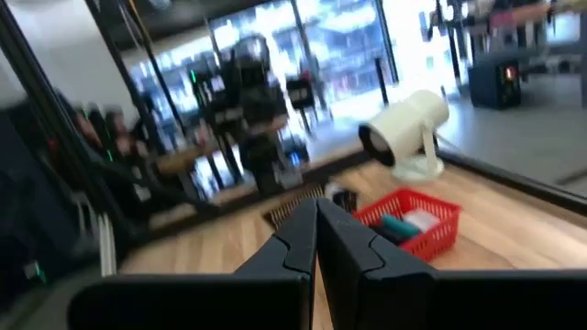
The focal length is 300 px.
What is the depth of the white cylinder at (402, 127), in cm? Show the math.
Actual size ≈ 15.5 cm
Opposite edges: (375, 148), (442, 98)
Size in the image = sqrt((442 - 375)^2 + (148 - 98)^2) = 84 px
Distance from the camera = focal length * actual size / size in the image = 300 * 15.5 / 84 = 55.4 cm
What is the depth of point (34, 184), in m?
2.662
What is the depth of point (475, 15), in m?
3.238
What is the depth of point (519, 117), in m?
2.631
